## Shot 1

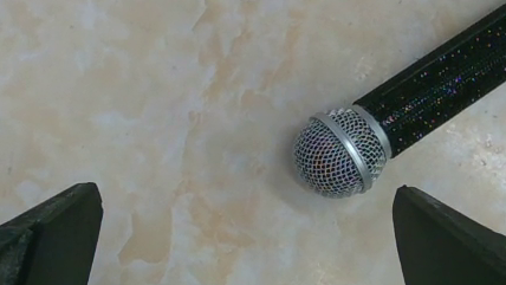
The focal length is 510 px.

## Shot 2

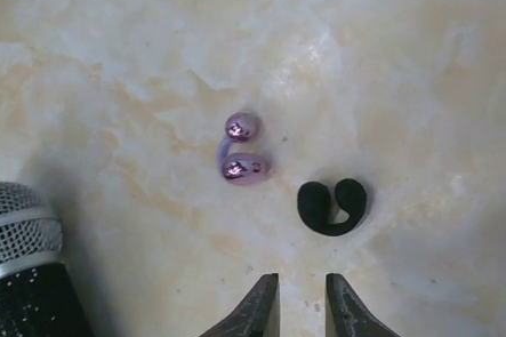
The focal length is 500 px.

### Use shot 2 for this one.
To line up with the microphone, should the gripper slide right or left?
left

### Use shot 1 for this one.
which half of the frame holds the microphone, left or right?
right

